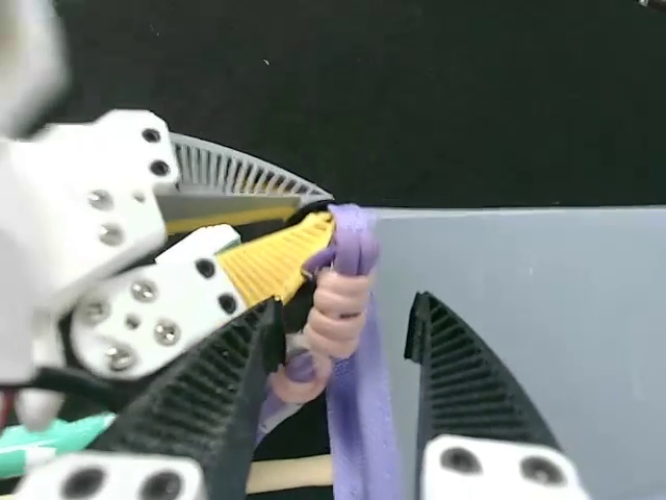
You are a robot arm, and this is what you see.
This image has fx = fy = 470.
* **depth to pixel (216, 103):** 0.285m
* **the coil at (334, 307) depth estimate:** 0.133m
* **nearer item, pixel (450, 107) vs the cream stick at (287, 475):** the cream stick at (287, 475)
